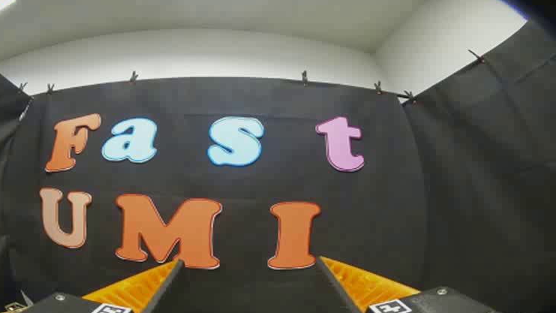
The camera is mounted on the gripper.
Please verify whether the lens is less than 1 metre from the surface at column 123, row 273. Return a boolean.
true
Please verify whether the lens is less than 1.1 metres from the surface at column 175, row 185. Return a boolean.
true
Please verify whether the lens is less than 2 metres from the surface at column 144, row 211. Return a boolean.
true
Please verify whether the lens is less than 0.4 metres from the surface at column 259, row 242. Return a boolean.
false
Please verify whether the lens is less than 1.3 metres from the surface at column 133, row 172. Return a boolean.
true
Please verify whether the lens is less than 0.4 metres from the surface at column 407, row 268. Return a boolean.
false
